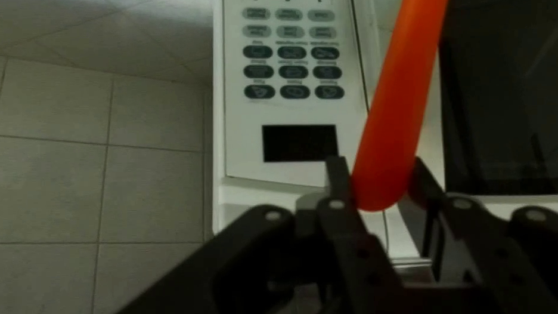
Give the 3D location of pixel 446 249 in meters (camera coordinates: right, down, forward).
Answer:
(0.046, 0.025, 0.120)

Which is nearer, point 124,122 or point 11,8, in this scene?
point 11,8

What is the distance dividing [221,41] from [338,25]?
0.068 m

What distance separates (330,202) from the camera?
5.07 inches

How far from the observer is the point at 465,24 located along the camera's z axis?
26.9cm

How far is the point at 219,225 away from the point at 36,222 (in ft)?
1.072

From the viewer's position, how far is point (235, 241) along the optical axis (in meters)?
0.109

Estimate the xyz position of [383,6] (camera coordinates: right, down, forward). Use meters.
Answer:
(0.055, -0.080, 0.227)

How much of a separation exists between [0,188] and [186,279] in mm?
436

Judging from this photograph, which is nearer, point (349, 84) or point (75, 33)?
point (349, 84)

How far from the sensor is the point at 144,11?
426mm

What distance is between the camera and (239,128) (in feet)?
0.726

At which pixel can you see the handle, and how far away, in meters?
(405, 72), 0.152 meters

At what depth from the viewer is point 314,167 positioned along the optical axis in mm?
219

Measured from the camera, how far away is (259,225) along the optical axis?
0.115m

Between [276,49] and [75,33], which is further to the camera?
[75,33]

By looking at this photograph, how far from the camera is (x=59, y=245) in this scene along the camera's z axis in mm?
451

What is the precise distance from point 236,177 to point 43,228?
12.86 inches
